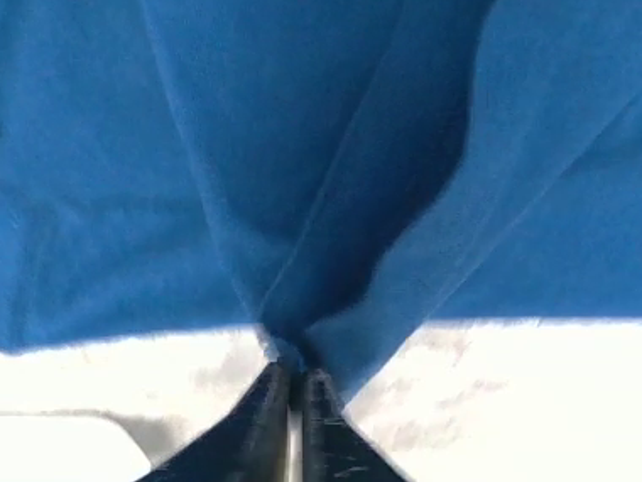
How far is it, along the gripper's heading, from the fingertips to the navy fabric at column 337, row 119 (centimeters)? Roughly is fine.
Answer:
About 7 centimeters.
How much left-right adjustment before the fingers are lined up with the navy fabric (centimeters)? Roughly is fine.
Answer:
Looks like 1 centimeter right.
